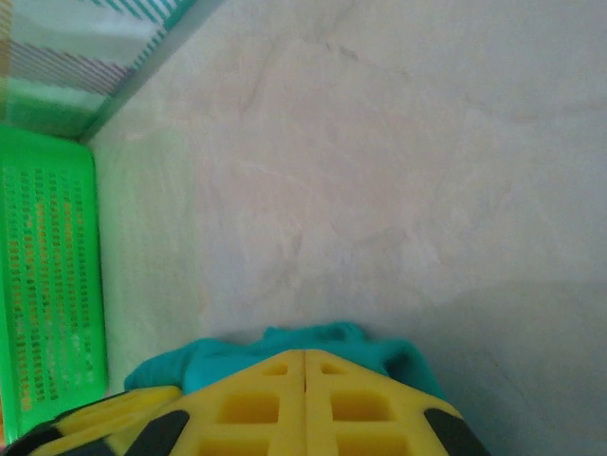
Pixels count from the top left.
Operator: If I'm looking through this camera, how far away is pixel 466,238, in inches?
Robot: 3.8 in
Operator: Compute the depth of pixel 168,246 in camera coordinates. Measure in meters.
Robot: 0.263 m
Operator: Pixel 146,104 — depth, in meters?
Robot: 0.281 m
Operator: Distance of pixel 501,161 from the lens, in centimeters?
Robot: 8.8 cm
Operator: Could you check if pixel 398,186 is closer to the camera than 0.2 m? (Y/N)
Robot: Y
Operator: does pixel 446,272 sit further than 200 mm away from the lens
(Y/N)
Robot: N
